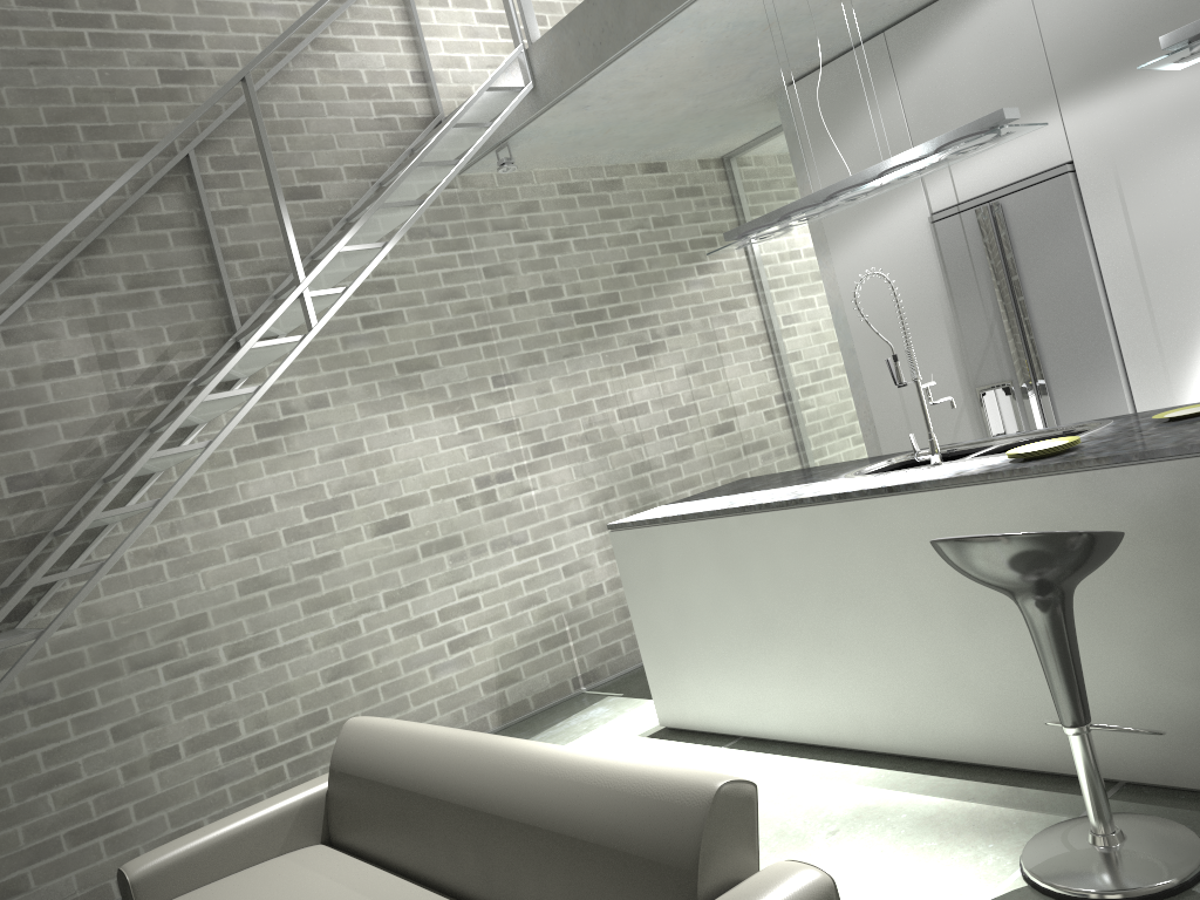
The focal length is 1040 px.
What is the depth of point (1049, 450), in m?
3.216
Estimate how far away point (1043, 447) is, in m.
3.216
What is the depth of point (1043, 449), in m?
3.216
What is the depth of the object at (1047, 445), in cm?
322.4
